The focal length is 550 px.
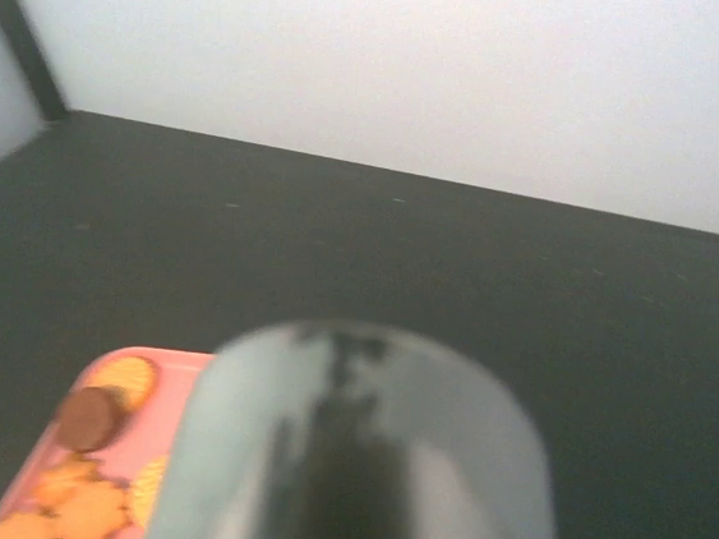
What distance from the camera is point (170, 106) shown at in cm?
71.6

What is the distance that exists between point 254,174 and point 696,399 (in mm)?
475

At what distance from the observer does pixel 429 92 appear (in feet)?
1.837

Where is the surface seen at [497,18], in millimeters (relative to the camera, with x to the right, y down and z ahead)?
(122, -222, 484)

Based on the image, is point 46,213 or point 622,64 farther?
point 46,213

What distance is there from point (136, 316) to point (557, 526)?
363 mm

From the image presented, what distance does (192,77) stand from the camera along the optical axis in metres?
0.669

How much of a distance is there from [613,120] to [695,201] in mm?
117

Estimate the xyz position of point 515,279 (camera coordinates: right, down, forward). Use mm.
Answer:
(138, 8, 485)

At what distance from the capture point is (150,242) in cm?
54.9

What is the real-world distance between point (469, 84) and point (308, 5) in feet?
0.583

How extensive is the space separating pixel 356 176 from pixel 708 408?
1.293 ft

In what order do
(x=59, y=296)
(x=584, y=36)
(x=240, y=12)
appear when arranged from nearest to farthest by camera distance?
(x=584, y=36) < (x=59, y=296) < (x=240, y=12)

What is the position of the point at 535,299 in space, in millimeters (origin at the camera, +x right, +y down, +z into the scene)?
(150, 26, 467)

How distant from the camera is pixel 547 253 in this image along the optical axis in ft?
1.662

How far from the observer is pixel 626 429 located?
375mm

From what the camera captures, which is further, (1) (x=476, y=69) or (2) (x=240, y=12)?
(2) (x=240, y=12)

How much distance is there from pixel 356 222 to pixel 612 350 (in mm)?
261

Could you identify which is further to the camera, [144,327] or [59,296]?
[59,296]

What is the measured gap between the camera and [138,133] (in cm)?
70.8

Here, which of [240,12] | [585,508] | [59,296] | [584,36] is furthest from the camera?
[240,12]

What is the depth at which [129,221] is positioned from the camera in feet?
1.882

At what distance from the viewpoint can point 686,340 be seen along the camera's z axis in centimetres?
42.7
